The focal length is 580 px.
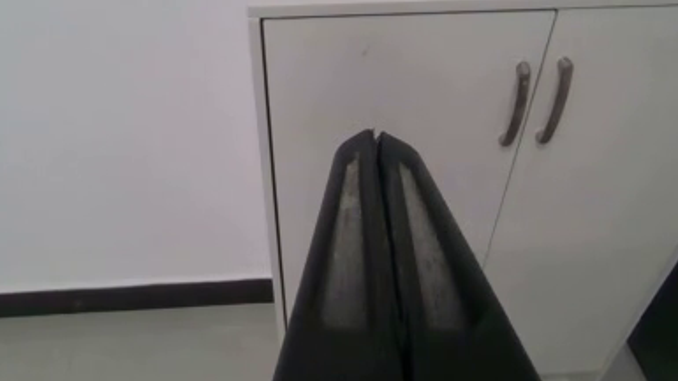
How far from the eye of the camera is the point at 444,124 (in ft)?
1.747

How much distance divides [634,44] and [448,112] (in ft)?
0.553

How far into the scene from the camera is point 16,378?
102.3 cm

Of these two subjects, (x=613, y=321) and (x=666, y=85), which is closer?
(x=666, y=85)

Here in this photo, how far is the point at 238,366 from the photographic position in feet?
3.453

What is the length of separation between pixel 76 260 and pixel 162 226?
17.8 cm

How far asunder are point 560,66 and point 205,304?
0.835m

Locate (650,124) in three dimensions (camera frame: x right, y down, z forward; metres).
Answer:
(0.306, -0.065, 0.567)

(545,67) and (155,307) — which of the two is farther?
(155,307)

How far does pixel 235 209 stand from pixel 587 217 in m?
0.549

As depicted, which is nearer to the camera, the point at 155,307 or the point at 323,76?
the point at 323,76

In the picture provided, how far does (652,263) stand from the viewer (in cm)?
73.1

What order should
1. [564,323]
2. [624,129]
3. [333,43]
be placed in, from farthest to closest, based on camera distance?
[564,323]
[624,129]
[333,43]

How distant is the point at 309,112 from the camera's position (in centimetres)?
49.8

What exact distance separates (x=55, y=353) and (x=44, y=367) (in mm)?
29

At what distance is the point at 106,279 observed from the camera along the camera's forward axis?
1.055 m

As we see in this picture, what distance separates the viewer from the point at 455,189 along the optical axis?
0.596 meters

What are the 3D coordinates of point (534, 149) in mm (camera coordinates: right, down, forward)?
(193, -41, 571)

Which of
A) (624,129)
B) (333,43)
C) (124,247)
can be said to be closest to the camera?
(333,43)

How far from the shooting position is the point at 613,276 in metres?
0.742

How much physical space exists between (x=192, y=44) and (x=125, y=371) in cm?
62.2

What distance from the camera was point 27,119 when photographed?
0.800m

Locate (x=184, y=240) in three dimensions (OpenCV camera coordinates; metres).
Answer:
(-0.271, 0.087, 1.007)
